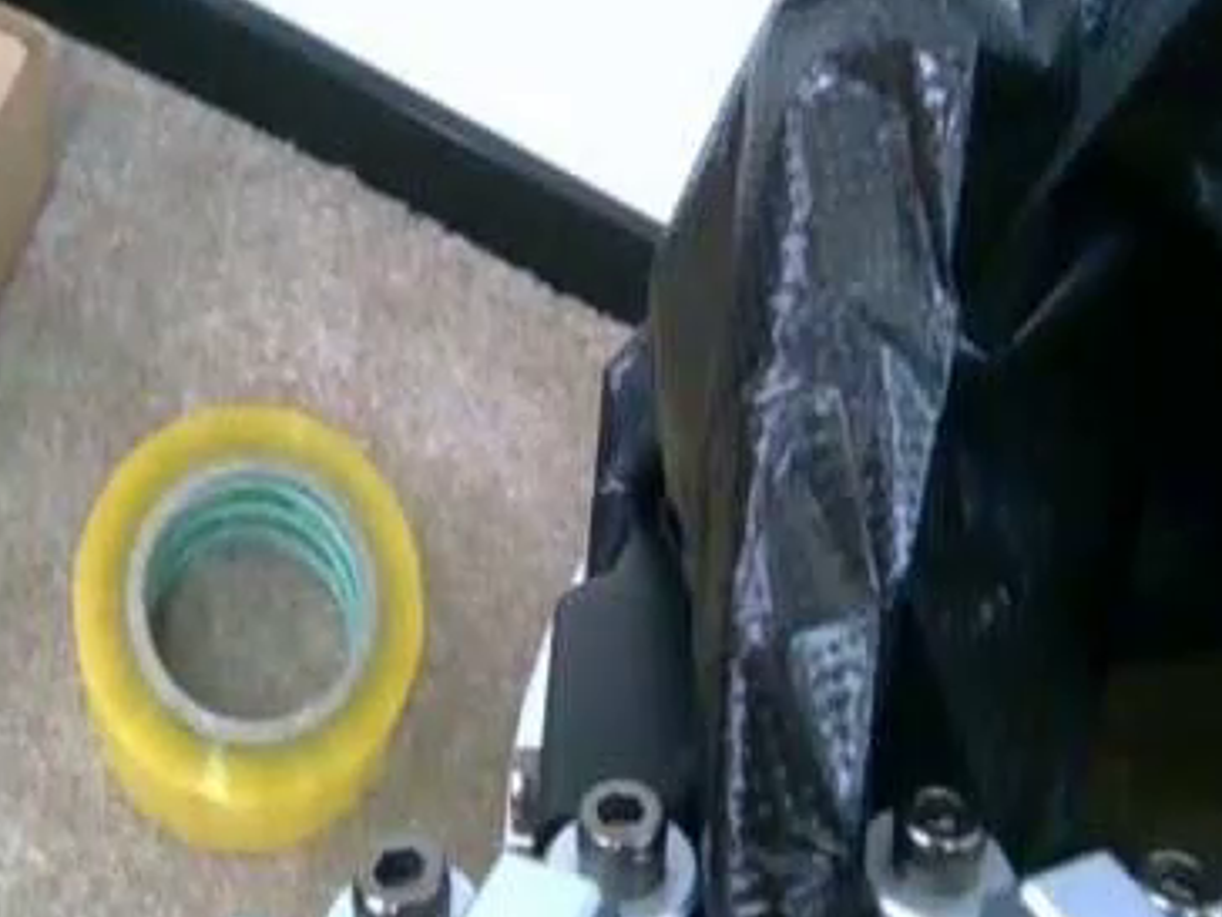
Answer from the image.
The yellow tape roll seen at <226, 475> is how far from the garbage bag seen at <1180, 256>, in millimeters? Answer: roughly 355 mm
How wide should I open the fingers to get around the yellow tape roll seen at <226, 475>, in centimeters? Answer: roughly 12.1 cm
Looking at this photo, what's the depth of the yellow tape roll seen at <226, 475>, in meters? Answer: roughly 0.420 m
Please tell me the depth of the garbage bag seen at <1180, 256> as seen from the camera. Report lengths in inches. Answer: roughly 5.8 in
